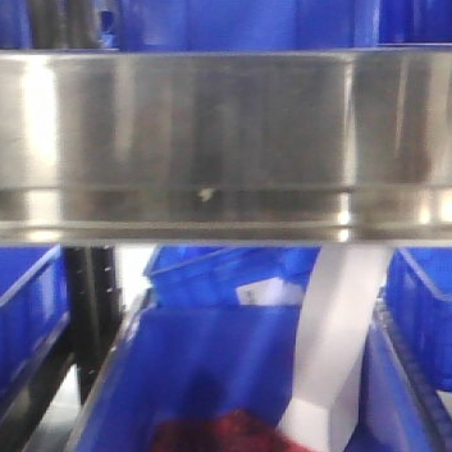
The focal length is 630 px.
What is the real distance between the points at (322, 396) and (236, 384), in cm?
13.2
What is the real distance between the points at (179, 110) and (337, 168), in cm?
8.6
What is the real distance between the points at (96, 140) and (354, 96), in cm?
13.3
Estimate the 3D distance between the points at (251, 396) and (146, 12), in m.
0.58
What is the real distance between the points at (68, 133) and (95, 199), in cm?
5.1
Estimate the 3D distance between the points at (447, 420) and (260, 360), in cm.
30.1
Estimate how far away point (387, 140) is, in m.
0.32
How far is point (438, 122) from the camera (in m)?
0.32
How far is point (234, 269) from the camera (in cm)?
95.6
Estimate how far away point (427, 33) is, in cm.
91.8
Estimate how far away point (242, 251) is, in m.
0.96
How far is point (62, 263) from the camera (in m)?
1.25
